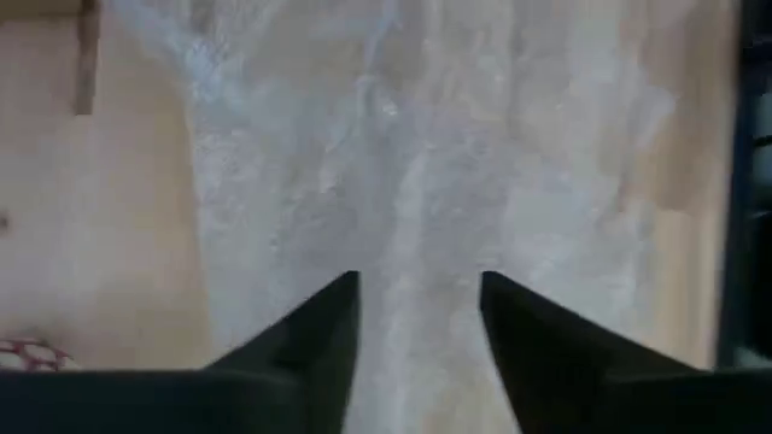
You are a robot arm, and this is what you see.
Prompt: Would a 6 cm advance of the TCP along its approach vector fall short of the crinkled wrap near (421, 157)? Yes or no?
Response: yes

